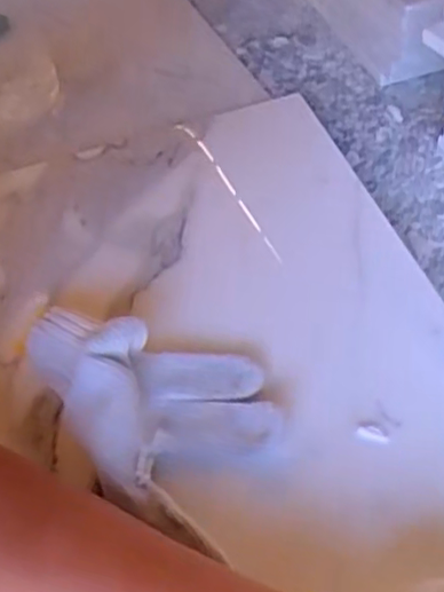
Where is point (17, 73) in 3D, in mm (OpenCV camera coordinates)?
(-178, -194, 623)

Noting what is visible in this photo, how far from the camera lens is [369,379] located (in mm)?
380

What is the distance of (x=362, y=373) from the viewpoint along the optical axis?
0.384m

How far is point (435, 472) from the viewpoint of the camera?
0.341 m

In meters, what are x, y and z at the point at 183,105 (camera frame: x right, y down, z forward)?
(-0.032, -0.158, 0.593)

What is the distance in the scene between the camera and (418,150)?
53.8 cm

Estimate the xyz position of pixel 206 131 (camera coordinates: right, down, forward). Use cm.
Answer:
(-1.2, -13.1, 56.4)

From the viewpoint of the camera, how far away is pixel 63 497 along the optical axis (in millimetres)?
306

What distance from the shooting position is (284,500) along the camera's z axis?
13.21 inches

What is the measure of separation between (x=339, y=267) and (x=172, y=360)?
0.424ft

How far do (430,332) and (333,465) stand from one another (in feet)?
0.318

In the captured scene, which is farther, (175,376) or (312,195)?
(312,195)

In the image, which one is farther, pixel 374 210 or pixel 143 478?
pixel 374 210

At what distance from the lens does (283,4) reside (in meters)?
0.738

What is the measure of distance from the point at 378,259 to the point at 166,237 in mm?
137

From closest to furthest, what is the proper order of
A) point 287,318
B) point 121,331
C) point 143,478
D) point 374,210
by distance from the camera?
point 143,478, point 121,331, point 287,318, point 374,210

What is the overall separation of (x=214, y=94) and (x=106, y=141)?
0.107 m

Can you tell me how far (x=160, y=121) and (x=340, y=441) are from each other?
33.0 centimetres

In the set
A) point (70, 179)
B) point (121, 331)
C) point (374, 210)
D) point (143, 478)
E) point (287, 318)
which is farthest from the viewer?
point (70, 179)

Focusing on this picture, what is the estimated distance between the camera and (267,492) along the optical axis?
33.8cm

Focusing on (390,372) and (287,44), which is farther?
(287,44)

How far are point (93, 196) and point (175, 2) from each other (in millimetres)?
337

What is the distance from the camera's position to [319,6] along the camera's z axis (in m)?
0.680
